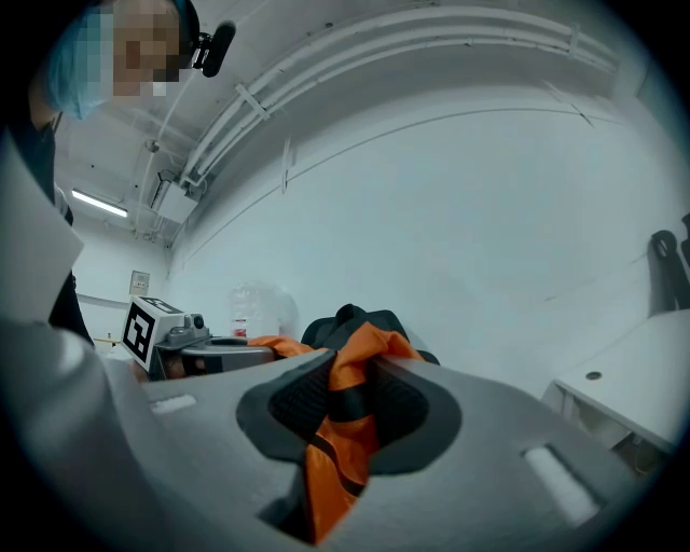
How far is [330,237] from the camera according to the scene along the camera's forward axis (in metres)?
0.857

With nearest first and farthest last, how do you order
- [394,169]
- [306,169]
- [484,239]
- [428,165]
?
[484,239] < [428,165] < [394,169] < [306,169]

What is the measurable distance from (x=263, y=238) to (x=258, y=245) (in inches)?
2.72

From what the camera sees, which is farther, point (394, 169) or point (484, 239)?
point (394, 169)

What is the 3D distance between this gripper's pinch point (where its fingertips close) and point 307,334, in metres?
0.495

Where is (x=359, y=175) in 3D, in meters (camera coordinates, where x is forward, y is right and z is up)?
(0.866, 0.065, 0.565)

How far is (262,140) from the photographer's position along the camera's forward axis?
1571 millimetres

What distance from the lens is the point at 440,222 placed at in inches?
25.14

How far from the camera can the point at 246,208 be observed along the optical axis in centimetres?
133.8

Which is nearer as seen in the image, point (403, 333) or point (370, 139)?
point (403, 333)

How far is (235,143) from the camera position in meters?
1.188

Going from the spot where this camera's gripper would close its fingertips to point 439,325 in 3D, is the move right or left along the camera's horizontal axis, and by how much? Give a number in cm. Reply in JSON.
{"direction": "right", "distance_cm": 35.7}

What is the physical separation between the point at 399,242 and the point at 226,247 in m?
1.558

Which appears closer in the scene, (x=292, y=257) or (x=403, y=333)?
(x=403, y=333)

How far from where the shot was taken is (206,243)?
1.671 m

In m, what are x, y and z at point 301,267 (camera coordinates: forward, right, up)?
(0.898, -0.265, 0.024)

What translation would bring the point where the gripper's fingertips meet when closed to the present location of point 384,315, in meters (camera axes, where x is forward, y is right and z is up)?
(0.456, 0.135, -0.101)

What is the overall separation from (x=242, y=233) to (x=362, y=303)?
125.3cm

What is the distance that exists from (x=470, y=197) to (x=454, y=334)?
0.597 metres

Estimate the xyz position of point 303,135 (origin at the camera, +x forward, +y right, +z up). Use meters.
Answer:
(1.224, -0.417, 1.272)

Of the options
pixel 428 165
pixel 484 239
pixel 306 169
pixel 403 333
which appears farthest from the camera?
pixel 306 169

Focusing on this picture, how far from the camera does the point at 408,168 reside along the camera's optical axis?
29.50 inches

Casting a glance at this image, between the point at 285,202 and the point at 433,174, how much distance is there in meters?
0.980

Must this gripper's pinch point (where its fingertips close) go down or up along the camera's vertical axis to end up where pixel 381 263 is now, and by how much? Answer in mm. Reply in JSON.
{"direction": "up", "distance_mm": 91}

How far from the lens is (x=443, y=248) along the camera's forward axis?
2.017 feet

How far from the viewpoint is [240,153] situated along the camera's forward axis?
1.737 meters

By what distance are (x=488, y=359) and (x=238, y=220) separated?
78.86 inches
